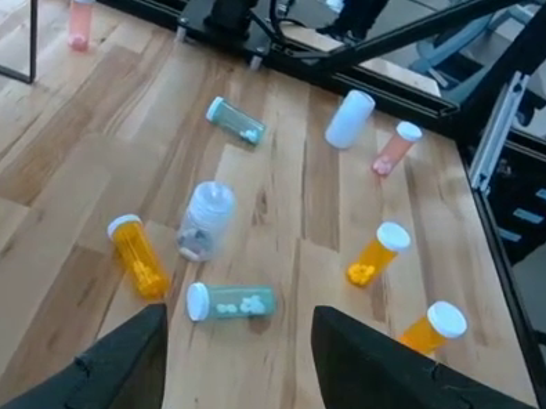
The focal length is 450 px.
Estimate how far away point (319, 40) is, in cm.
63.6
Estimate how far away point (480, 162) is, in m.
0.582
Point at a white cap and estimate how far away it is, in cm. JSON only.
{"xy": [445, 317], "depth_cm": 31.9}
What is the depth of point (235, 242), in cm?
39.5
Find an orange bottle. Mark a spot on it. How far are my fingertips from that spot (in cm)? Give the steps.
Where the fingertips would meet: at (249, 328), depth ~ 11.0 cm
Orange bottle: at (126, 232), depth ~ 33.9 cm
Ahead = object depth - fingertip depth = 33.9 - 11.0 = 22.9 cm
Right of the fingertips ~ -7.1 cm
Down from the fingertips ~ -3.2 cm
Straight-line distance = sqrt(ahead**2 + right**2 + down**2) = sqrt(22.9**2 + (-7.1)**2 + (-3.2)**2) = 24.2 cm
